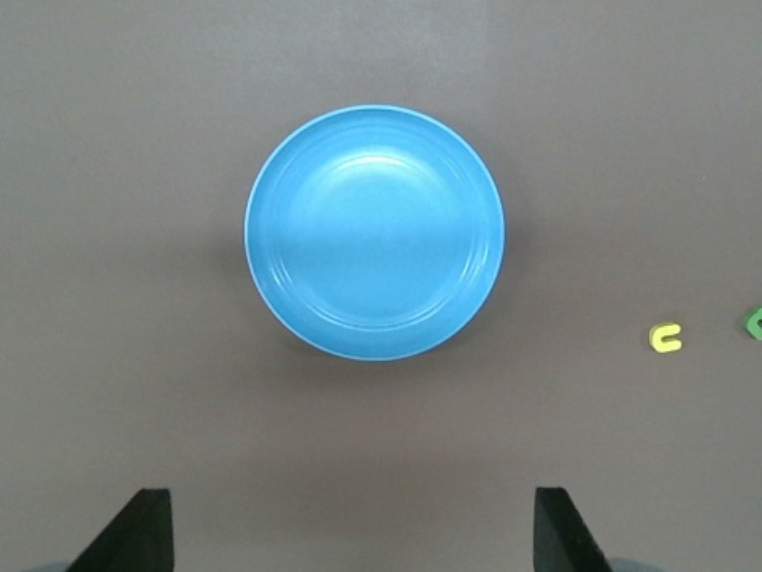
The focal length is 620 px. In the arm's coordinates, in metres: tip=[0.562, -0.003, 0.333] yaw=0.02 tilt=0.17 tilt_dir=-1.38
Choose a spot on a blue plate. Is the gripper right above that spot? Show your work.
Blue plate: pixel (375, 231)
Spot straight below the gripper: (367, 241)
Offset right in the picture ≈ 0.006 m
Offset up in the picture ≈ 0.008 m
Picture right, in the arm's axes = (cos(yaw), sin(yaw)) = (cos(0.02), sin(0.02)) = (1.000, 0.020)
Picture up, in the arm's axes = (-sin(yaw), cos(yaw)) = (-0.020, 1.000)
Move = offset right · picture right + offset up · picture up = 0.006 · (1.000, 0.020) + 0.008 · (-0.020, 1.000) = (0.006, 0.008) m
Goal = tip + move = (0.562, -0.003) + (0.006, 0.008) = (0.568, 0.005) m
Length of the move = √(0.006² + 0.008²) = 0.010 m
Lined up (within 0.02 m)? 0.010 < 0.02, so yes
